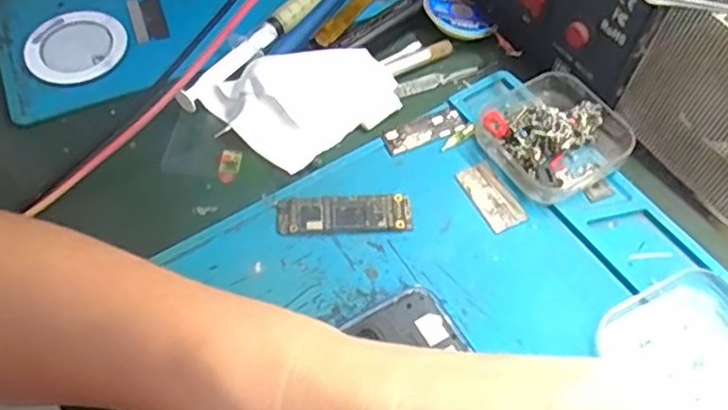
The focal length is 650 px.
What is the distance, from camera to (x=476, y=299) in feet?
0.970

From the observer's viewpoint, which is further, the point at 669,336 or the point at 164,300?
the point at 669,336

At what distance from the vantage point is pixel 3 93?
35.1 cm

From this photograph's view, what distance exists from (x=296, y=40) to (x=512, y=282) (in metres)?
0.181

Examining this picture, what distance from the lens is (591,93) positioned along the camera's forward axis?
337 mm

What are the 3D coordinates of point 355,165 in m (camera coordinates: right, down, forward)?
(-0.004, -0.020, 0.332)

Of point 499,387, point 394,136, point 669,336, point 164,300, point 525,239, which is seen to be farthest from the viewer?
point 394,136

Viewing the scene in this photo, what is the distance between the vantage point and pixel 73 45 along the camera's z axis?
0.373 metres

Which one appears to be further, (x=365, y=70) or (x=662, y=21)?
(x=365, y=70)

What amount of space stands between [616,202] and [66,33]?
31.7 centimetres

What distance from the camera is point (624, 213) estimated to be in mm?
317

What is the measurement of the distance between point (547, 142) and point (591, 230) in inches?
1.87

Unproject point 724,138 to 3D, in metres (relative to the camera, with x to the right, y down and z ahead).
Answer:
(0.160, -0.030, 0.294)

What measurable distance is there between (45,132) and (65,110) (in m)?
0.017

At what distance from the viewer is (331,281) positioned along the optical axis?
0.981ft

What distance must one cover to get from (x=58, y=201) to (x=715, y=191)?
1.037 ft

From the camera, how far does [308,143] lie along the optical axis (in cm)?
34.0

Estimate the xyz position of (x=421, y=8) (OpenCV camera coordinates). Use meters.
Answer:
(0.033, -0.113, 0.377)

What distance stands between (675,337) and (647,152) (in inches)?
3.99

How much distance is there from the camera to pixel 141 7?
0.390 m

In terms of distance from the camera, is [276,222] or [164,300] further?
[276,222]

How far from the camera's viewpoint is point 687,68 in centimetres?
29.1

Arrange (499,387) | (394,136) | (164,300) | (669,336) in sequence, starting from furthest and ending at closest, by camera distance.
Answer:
(394,136) → (669,336) → (164,300) → (499,387)
